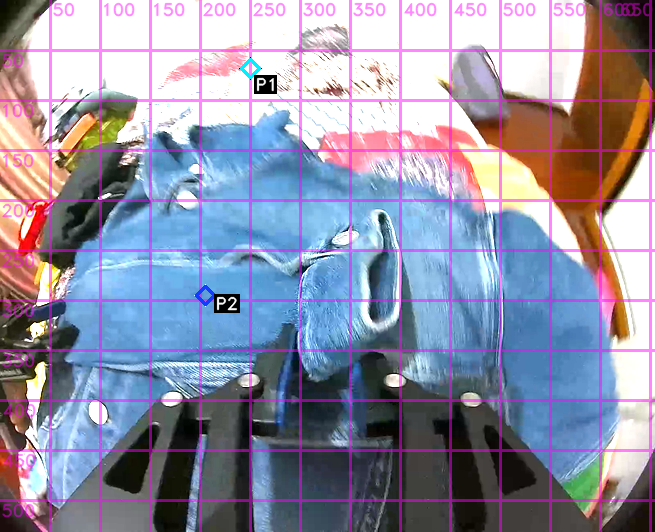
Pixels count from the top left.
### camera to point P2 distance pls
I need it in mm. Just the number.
157

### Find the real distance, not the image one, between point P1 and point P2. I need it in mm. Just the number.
582

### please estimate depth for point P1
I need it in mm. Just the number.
442

